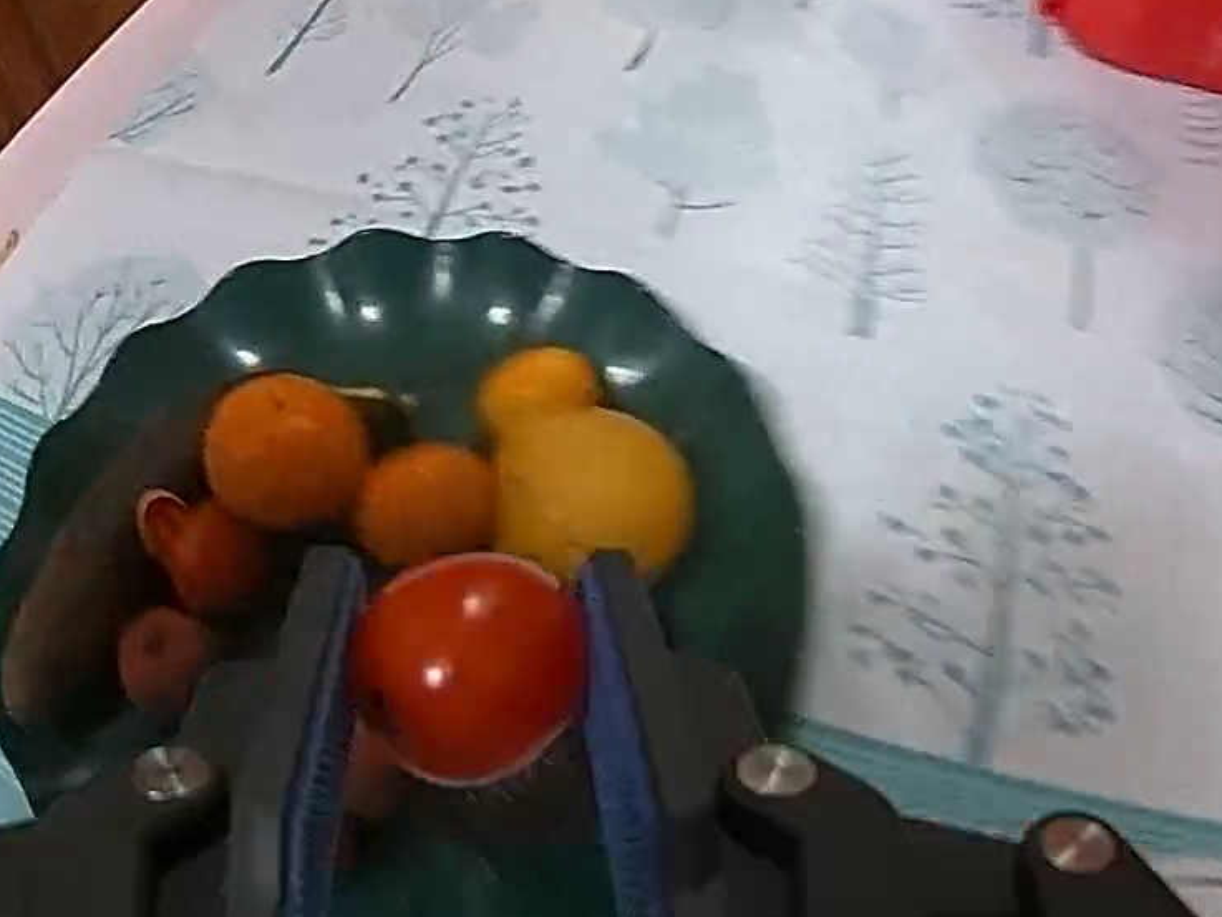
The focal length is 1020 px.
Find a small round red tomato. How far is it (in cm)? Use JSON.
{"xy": [466, 659], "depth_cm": 10.4}
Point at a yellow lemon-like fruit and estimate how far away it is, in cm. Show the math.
Position in the image: (587, 478)
Edge pixels: (499, 494), (693, 494)
Span in the image = 693 - 499 = 194 px
Physical span ≈ 5.1 cm
Depth = focal length × physical span / span in the image = 1020 × 5.1 / 194 = 26.8 cm
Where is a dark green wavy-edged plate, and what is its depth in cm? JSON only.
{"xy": [466, 889], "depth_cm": 22.6}
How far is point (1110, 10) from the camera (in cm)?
36.8
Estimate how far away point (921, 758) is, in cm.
23.8
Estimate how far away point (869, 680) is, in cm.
25.4
